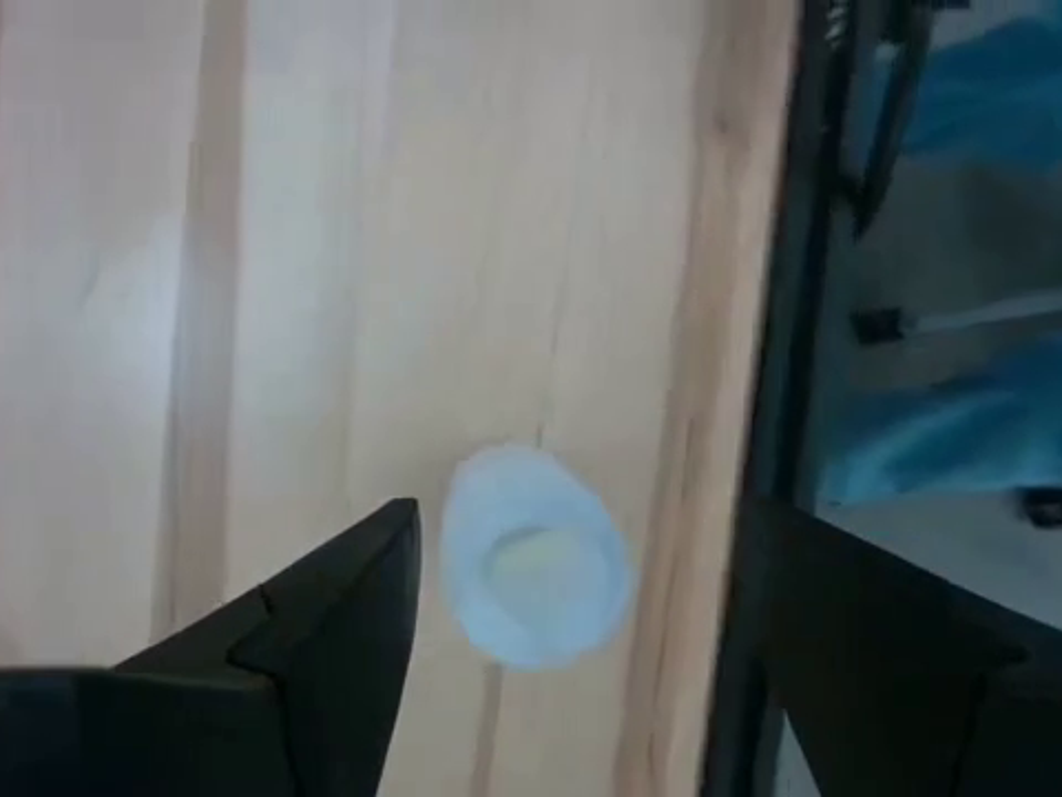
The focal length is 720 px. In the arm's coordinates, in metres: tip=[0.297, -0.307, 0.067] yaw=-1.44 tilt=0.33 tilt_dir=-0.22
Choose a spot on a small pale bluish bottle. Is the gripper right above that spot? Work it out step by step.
Small pale bluish bottle: pixel (536, 567)
Where the gripper would land: (562, 515)
Error right in the picture: about -0.005 m
Error up in the picture: about -0.008 m
Picture right, in the arm's axes = (cos(yaw), sin(yaw)) = (cos(-1.44), sin(-1.44)) = (0.130, -0.991)
Picture up, in the arm's axes = (-sin(yaw), cos(yaw)) = (0.991, 0.130)
Move = error right * picture right + error up * picture up = -0.005 * (0.130, -0.991) + (-0.008) * (0.991, 0.130) = (-0.009, 0.004) m
Goal = tip + move = (0.297, -0.307) + (-0.009, 0.004) = (0.288, -0.303) m
Distance to move = sqrt((-0.009)^2 + 0.004^2) = 0.010 m
Lined up (within 0.02 m)? 0.010 < 0.02, so yes
